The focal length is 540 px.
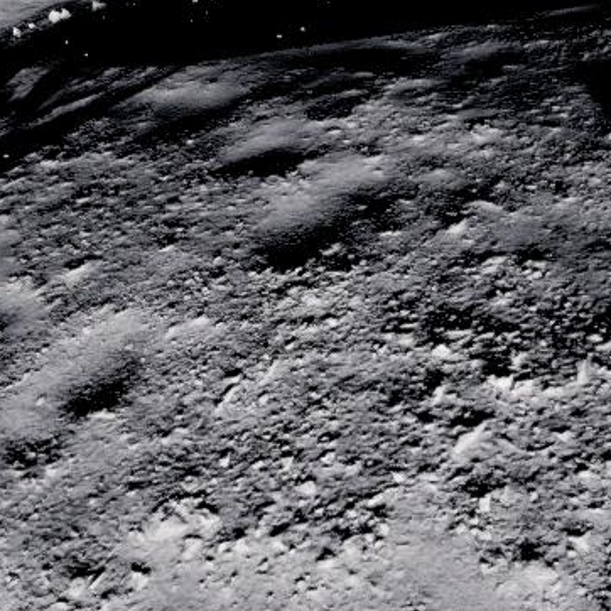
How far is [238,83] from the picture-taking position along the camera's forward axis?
504 centimetres

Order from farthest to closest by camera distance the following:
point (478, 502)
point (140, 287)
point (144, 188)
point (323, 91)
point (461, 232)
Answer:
point (323, 91), point (144, 188), point (140, 287), point (461, 232), point (478, 502)

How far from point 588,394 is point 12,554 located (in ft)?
8.12

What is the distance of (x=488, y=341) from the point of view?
98.0 inches

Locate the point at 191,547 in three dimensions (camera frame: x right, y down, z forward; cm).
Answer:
(-44, 95, 215)

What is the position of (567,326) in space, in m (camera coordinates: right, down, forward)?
(1.21, 0.09, 2.45)

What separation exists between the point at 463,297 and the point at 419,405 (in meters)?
0.65

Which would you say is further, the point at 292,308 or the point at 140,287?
the point at 140,287

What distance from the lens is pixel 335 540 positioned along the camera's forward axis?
2057 mm

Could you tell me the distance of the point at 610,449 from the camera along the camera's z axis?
6.77 ft

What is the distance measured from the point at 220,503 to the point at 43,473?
890 mm

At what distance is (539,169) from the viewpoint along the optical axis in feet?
10.7

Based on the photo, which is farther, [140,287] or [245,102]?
[245,102]

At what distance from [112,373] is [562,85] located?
383 centimetres

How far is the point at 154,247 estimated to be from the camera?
11.4 ft

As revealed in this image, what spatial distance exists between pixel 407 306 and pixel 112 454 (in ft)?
5.14

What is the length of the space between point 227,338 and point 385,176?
5.11 ft

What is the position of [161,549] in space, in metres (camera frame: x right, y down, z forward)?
(-0.57, 0.96, 2.17)

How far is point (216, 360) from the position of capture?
2740mm

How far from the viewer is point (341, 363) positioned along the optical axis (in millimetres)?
2573

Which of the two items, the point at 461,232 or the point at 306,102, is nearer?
the point at 461,232

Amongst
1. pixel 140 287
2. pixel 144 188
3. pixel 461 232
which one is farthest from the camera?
pixel 144 188

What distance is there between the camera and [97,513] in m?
2.33
